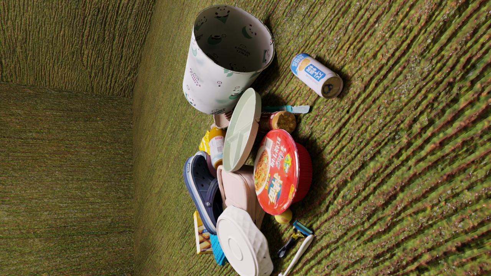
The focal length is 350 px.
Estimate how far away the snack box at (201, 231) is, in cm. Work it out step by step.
Edges: (196, 210), (201, 254)
Real span across the line of sight ≈ 14.5 cm
Span in the image = √((201 - 196)² + (254 - 210)²) = 44 px
Depth = focal length · real span / span in the image = 350 · 14.5 / 44 = 115.3 cm
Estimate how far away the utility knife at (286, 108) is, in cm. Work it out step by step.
Edges: (262, 108), (310, 109)
Real span across the line of sight ≈ 11.9 cm
Span in the image = √((310 - 262)² + (109 - 108)²) = 48 px
Depth = focal length · real span / span in the image = 350 · 11.9 / 48 = 86.8 cm
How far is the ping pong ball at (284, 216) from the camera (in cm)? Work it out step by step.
Edges: (276, 220), (292, 212)
Real span across the line of sight ≈ 4.1 cm
Span in the image = √((292 - 276)² + (220 - 212)²) = 18 px
Depth = focal length · real span / span in the image = 350 · 4.1 / 18 = 79.7 cm
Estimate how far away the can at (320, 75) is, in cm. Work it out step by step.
Edges: (291, 60), (340, 93)
Real span across the line of sight ≈ 12.1 cm
Span in the image = √((340 - 291)² + (93 - 60)²) = 59 px
Depth = focal length · real span / span in the image = 350 · 12.1 / 59 = 71.8 cm
